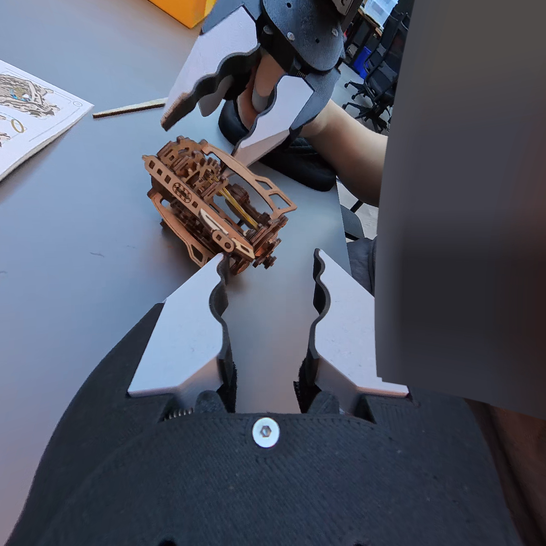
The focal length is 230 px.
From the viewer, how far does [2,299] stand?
12.2 cm

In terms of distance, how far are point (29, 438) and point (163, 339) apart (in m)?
0.10

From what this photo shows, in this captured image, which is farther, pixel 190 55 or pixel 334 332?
pixel 190 55

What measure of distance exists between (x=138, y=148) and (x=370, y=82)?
3814mm

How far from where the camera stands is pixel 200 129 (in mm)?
273

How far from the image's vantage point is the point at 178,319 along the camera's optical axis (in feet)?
0.28

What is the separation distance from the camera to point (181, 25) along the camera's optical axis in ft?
1.25

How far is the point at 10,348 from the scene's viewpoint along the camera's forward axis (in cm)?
11.5

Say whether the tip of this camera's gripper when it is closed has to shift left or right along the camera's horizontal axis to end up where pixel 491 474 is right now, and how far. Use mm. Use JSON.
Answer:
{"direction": "right", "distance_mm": 45}

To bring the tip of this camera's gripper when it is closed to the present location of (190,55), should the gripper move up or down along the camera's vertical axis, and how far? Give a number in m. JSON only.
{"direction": "up", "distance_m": 0.130}

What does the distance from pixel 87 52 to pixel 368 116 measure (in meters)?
3.73

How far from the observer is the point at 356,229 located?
0.58m

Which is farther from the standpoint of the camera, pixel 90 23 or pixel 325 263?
pixel 90 23

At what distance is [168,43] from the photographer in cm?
33.3

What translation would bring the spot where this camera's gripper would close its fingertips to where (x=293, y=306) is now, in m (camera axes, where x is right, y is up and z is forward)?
(0.019, -0.046, 0.059)

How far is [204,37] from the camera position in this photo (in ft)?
0.50

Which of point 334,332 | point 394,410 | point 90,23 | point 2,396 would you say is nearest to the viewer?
point 394,410

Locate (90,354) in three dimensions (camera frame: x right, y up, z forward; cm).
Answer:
(-10.2, -4.6, 12.8)

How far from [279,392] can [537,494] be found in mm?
203

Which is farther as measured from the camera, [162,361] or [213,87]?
[213,87]

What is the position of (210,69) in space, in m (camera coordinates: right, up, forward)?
(-0.042, 0.137, 0.154)

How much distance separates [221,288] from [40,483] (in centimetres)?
7.1

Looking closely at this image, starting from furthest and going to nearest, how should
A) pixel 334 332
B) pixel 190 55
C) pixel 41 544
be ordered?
1. pixel 190 55
2. pixel 334 332
3. pixel 41 544

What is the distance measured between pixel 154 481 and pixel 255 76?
0.859 feet

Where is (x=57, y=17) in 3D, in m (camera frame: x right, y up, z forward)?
(-0.233, 0.275, 0.247)

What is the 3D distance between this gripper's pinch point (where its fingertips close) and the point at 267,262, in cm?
2.1

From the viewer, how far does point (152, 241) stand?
0.18 meters
